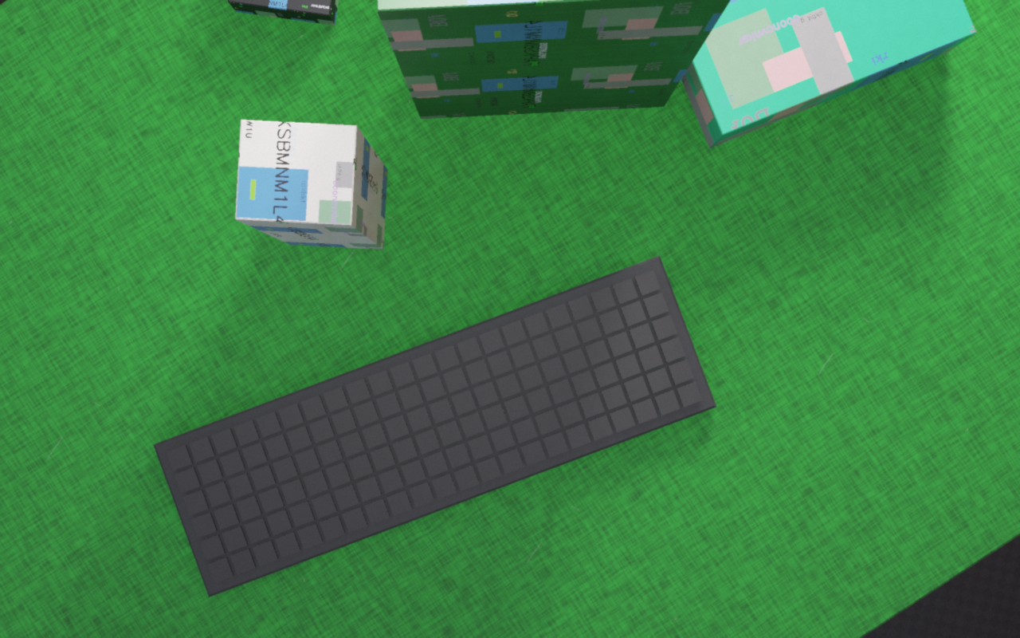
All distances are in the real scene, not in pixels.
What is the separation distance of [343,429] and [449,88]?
11.17 inches

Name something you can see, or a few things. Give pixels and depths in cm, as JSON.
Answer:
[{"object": "keyboard", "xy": [434, 426], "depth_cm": 94.7}]

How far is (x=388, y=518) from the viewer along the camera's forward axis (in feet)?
3.10

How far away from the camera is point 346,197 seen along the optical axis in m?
0.77

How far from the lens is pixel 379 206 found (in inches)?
36.34

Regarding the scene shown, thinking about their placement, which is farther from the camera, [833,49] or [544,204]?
[544,204]

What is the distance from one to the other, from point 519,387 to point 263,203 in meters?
0.27

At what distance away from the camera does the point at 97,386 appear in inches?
37.89

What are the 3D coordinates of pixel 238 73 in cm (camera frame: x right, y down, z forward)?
(-22.2, -20.0, 96.8)

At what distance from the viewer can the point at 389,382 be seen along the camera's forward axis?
0.94 metres

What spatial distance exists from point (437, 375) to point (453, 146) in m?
0.19

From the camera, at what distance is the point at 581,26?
0.71 meters

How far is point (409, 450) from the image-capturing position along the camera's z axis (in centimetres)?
94.3

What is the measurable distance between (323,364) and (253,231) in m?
0.12

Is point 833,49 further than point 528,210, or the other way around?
point 528,210

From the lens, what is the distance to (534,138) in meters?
0.97

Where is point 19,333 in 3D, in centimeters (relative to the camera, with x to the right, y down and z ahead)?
(-39.9, 1.2, 96.4)
